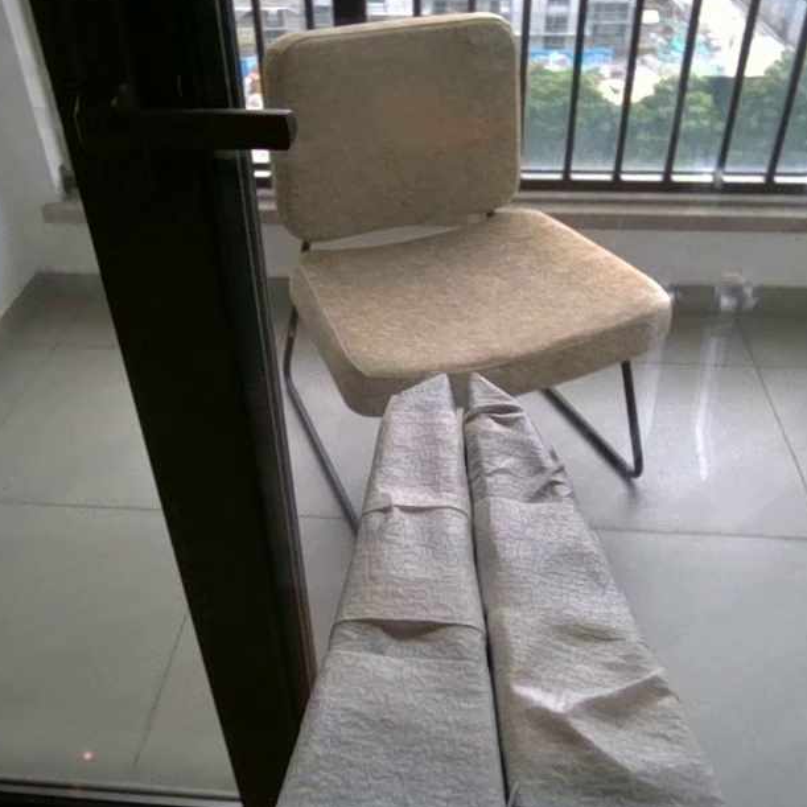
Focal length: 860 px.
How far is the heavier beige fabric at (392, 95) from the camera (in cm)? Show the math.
True size ≈ 37.8 cm
Endpoints: (384, 21), (406, 225)
Size in the image = √((406 − 384)² + (225 − 21)²) = 205 px
Depth = focal length × true size / size in the image = 860 × 37.8 / 205 = 158.6 cm
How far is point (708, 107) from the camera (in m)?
1.962
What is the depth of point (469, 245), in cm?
172.7
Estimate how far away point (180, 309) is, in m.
0.557
